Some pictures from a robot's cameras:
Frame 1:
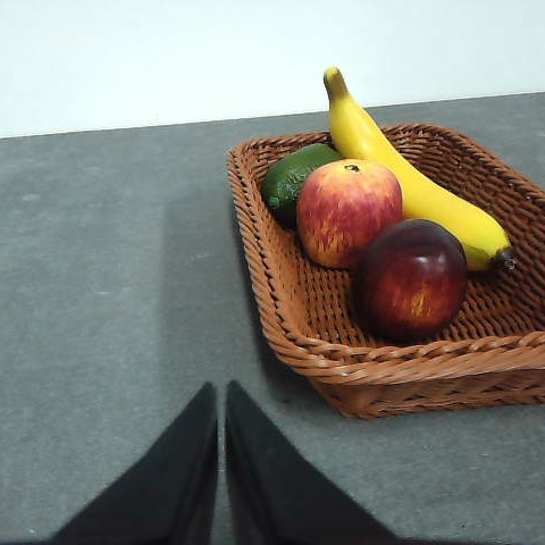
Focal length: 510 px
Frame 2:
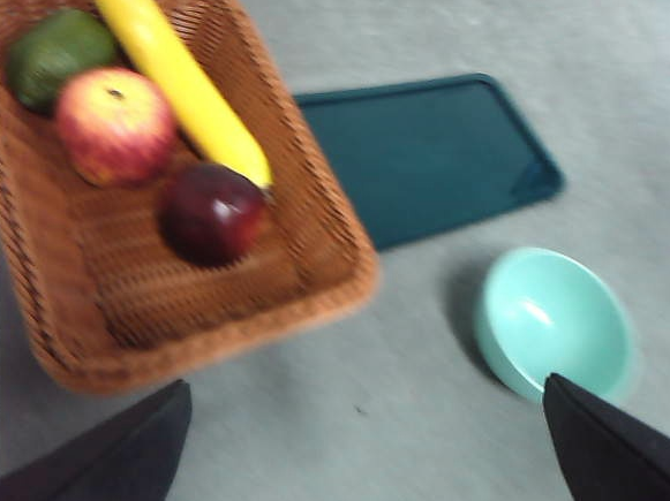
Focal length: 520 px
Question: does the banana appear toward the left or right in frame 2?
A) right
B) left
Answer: B

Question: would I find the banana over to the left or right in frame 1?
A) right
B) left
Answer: A

